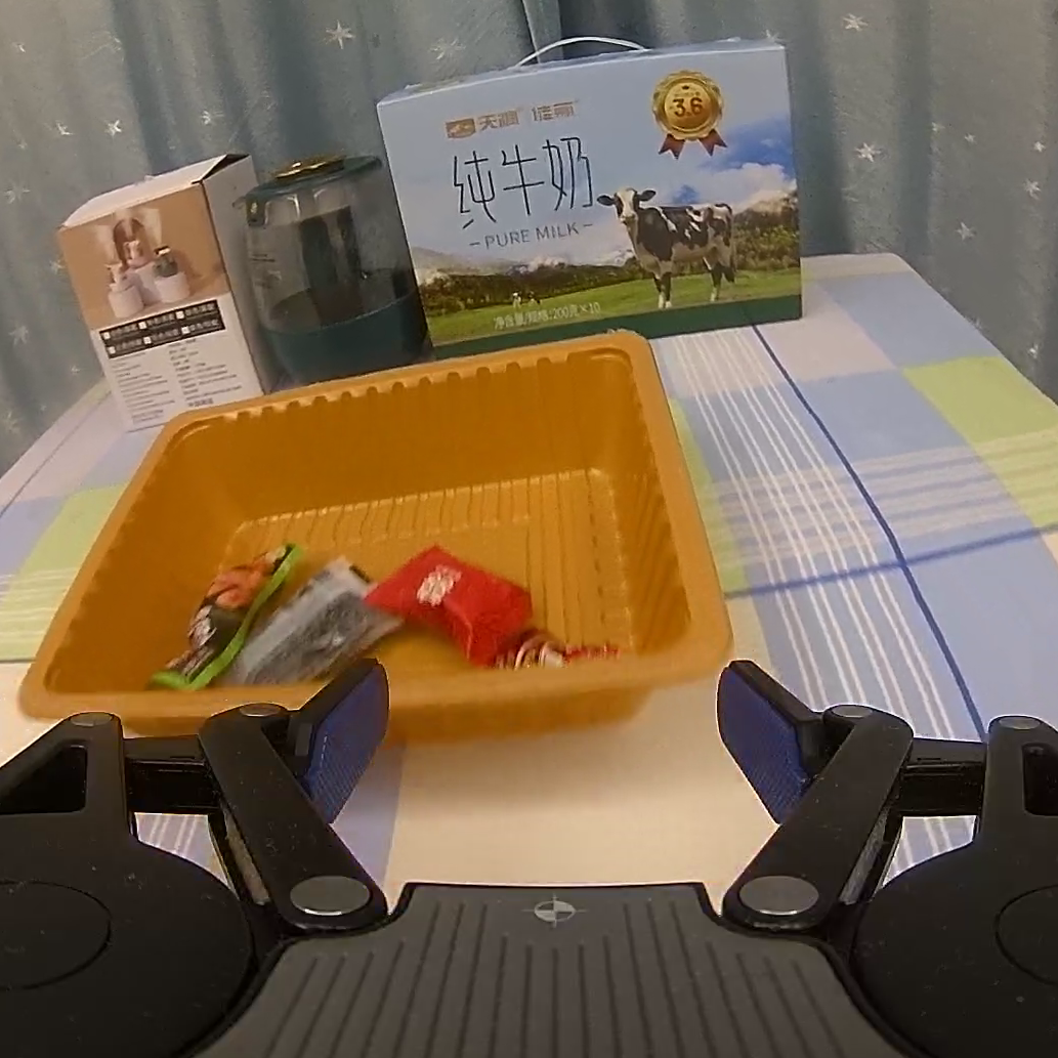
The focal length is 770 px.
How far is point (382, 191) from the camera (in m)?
0.49
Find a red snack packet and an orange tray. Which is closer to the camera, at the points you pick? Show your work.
Red snack packet: pixel (478, 607), depth ≈ 30.6 cm
Orange tray: pixel (541, 464), depth ≈ 40.1 cm
Comparison: 30.6 < 40.1
Closer to the camera: red snack packet
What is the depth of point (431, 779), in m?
0.27
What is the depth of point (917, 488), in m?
0.36
